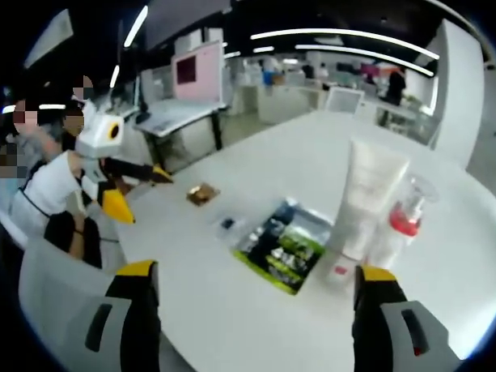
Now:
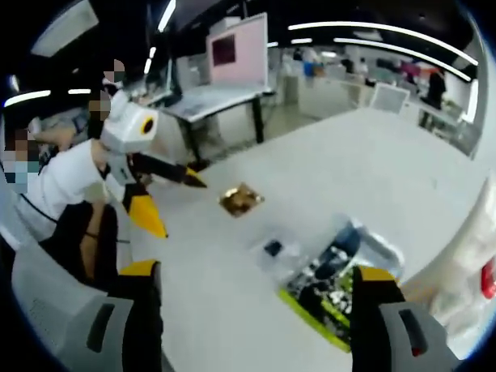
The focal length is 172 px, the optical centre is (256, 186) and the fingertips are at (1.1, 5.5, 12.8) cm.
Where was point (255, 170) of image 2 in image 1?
[214, 171]
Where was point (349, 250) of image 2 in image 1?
[285, 220]
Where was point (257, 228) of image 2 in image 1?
[215, 212]
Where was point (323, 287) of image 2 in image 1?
[266, 246]
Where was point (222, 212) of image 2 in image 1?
[187, 204]
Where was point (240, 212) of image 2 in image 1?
[202, 203]
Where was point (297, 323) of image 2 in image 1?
[248, 275]
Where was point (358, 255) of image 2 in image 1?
[292, 223]
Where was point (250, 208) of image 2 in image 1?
[210, 199]
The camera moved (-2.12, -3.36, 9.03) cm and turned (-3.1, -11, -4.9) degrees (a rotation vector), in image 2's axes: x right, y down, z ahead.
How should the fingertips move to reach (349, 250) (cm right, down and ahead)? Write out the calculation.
In image 1: (285, 220)
Lens distortion: too large to triangulate
Depth by eye ≈ 19.3 cm
Right of the camera ≈ 12.3 cm
Down from the camera ≈ 8.5 cm
Offset = (right, down, depth) − fingertips = (12.3, 8.5, 19.3) − (1.1, 5.5, 12.8) = (11.2, 3.0, 6.5) cm
Between the fingers? no
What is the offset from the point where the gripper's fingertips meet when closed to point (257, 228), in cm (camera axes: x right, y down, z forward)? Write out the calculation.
In image 1: (215, 212)
Lens distortion: small
Corrected for the turn = (215, 212) rotated by (3.1, 11, 4.9) degrees = (247, 200)
Shift in y = 200 − 228 = -28 px
Pixels from centre = 200 − 186 = 14 px
Depth = (focal length × move down − pixels from centre × move ahead) ÷ shift = (172 × (-3.36) − 14 × 9.03) ÷ (-28) = (-577.92 − 126.42) ÷ (-28) = -704.34 ÷ (-28) = 25.2 cm
Right of the camera ≈ 0.2 cm
Down from the camera ≈ 6.3 cm
Offset = (right, down, depth) − fingertips = (0.2, 6.3, 25.2) − (1.1, 5.5, 12.8) = (-0.9, 0.8, 12.4) cm
Between the fingers? no
